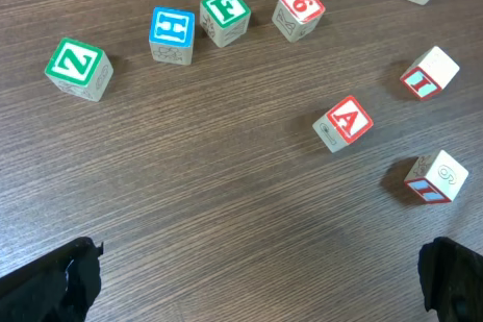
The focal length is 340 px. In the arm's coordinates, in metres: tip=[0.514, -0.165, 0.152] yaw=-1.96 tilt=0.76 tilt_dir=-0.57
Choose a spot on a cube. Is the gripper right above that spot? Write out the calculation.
Cube: pixel (345, 121)
Going straight down, the gripper lands at: (226, 243)
Error right in the picture: about 0.083 m
Error up in the picture: about 0.088 m
Picture right, in the arm's axes = (cos(yaw), sin(yaw)) = (cos(-1.96), sin(-1.96)) = (-0.379, -0.925)
Picture up, in the arm's axes = (-sin(yaw), cos(yaw)) = (0.925, -0.379)
Move = error right * picture right + error up * picture up = 0.083 * (-0.379, -0.925) + 0.088 * (0.925, -0.379) = (0.050, -0.110) m
New position = tip + move = (0.514, -0.165) + (0.050, -0.110) = (0.564, -0.275) m
Length of the move = sqrt(0.050^2 + (-0.110)^2) = 0.121 m
Lined up (within 0.02 m)? 0.121 >= 0.02, so no
